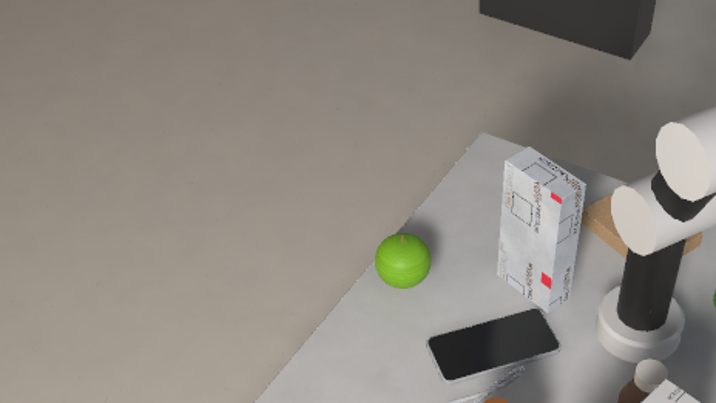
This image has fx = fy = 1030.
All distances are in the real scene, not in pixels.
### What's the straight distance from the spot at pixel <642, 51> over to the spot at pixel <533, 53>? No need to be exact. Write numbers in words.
thirty centimetres

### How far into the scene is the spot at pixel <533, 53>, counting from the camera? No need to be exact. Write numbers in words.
two hundred seventy-two centimetres

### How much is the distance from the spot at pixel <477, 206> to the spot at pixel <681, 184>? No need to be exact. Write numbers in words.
forty-three centimetres

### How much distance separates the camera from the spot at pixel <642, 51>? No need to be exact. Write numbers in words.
two hundred seventy centimetres

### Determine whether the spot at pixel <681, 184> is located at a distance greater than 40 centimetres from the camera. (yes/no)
yes

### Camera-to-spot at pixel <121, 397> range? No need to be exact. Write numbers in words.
one hundred ninety-four centimetres

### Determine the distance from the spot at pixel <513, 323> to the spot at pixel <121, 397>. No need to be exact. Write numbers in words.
one hundred two centimetres

